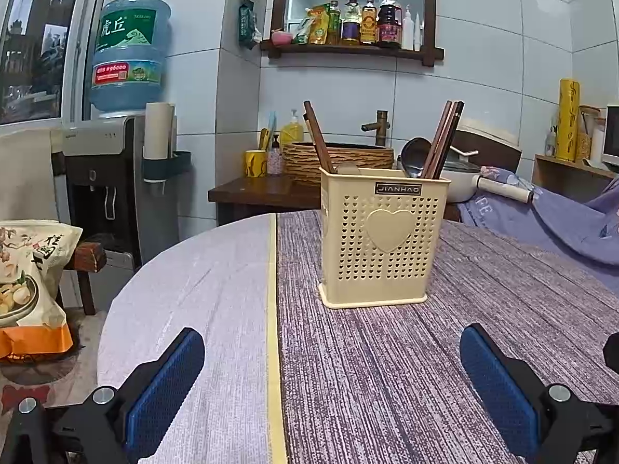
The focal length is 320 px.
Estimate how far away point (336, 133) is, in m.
1.320
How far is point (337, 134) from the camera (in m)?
1.319
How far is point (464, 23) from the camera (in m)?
1.088
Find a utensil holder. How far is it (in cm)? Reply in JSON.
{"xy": [380, 216], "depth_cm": 33.5}
